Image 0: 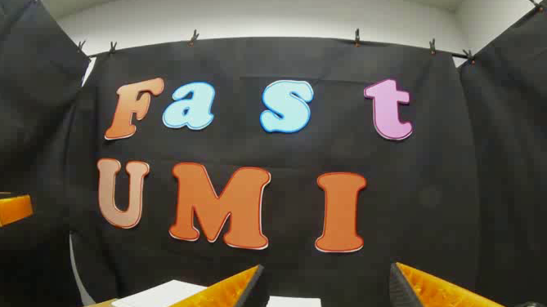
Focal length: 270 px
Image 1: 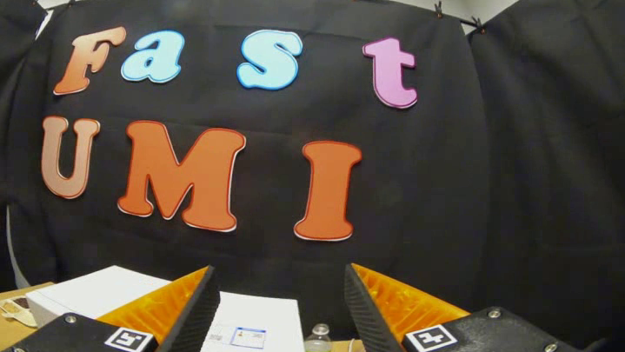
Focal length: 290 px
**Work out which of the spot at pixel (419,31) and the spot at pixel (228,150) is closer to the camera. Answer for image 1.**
spot at pixel (228,150)

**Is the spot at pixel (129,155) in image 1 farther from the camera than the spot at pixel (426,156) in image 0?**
no

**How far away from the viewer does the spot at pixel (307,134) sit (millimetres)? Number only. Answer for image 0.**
900

